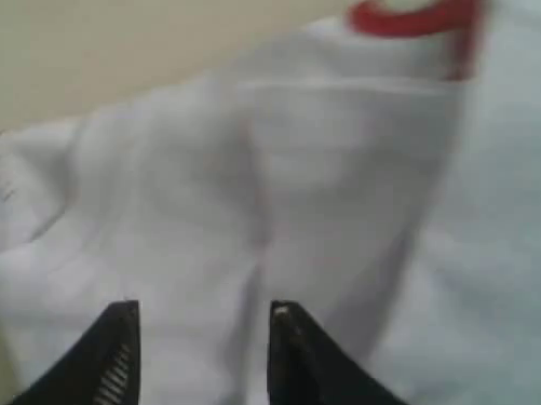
My fingers reach the white T-shirt at (x=235, y=189) once I move 1.1 centimetres right, 0.5 centimetres up and 8.8 centimetres forward.
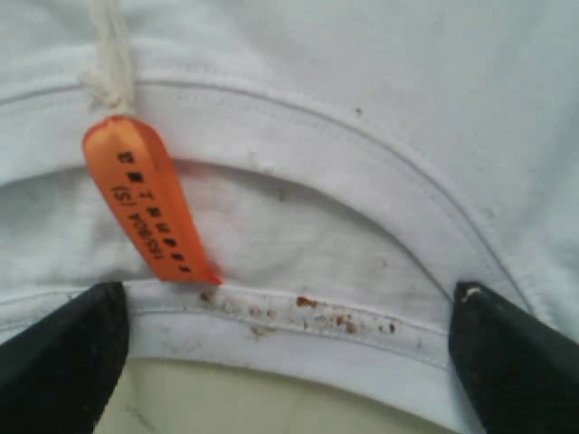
My fingers reach the white T-shirt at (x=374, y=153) once I move 1.9 centimetres right, 4.4 centimetres up and 0.3 centimetres forward.
